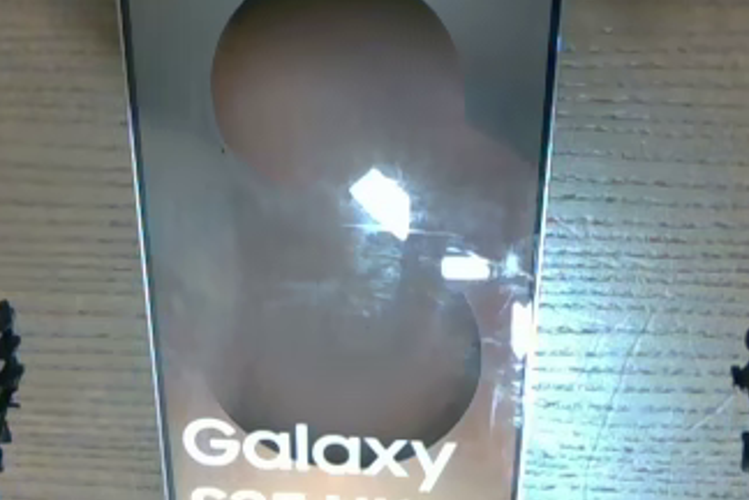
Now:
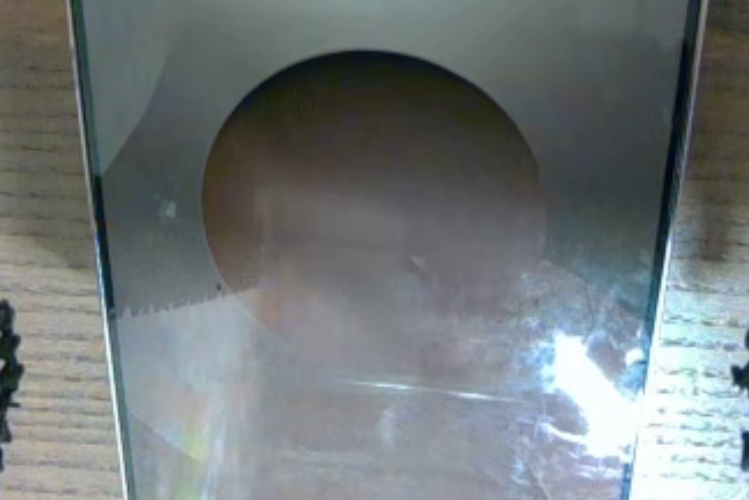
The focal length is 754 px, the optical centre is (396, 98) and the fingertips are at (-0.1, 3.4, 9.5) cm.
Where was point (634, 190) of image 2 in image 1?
[526, 68]
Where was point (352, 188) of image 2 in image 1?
[325, 73]
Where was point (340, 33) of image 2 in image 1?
out of view
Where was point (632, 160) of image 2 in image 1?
[523, 45]
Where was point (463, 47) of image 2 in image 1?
out of view
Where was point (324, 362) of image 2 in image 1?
[304, 213]
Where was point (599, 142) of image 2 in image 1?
[499, 32]
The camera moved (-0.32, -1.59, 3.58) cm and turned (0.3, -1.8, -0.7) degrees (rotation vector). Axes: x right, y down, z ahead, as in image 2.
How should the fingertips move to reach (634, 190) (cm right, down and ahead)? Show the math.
Same point in image 1: (526, 68)
Lens distortion: small
Without the rotation = (526, 68) rotated by (-0.3, 1.8, 0.7) degrees = (551, 74)
Parallax in y = 74 - 190 = -116 px
Pixels from centre = 74 - 98 = -24 px
Depth = (focal length · move down - pixels from centre · move ahead) / parallax = (754 · (-1.59) - (-24) · 3.58) / (-116) = (-1198.86 - (-85.92)) / (-116) = -1112.94 / (-116) = 9.6 cm
Right of the camera = (x - centre x) · depth / focal length = (634 - 396) · 9.6 / 754 = 3.0 cm
Down from the camera = (y - centre y) · depth / focal length = (190 - 98) · 9.6 / 754 = 1.2 cm
From the fingertips = (right, down, depth) - fingertips = (3.0, 1.2, 9.6) - (-0.1, 3.4, 9.5) = (3.1, -2.2, 0.1) cm
Between the fingers? no
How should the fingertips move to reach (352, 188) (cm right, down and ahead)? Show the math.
Same point in image 1: (325, 73)
Lens distortion: small
Without the rotation = (325, 73) rotated by (-0.3, 1.8, 0.7) degrees = (349, 76)
Parallax in y = 76 - 188 = -112 px
Pixels from centre = 76 - 98 = -22 px
Depth = (focal length · move down - pixels from centre · move ahead) / parallax = (754 · (-1.59) - (-22) · 3.58) / (-112) = (-1198.86 - (-78.76)) / (-112) = -1120.1 / (-112) = 10.0 cm
Right of the camera = (x - centre x) · depth / focal length = (352 - 396) · 10.0 / 754 = -0.6 cm
Down from the camera = (y - centre y) · depth / focal length = (188 - 98) · 10.0 / 754 = 1.2 cm
From the fingertips = (right, down, depth) - fingertips = (-0.6, 1.2, 10.0) - (-0.1, 3.4, 9.5) = (-0.5, -2.2, 0.5) cm
Between the fingers? maybe
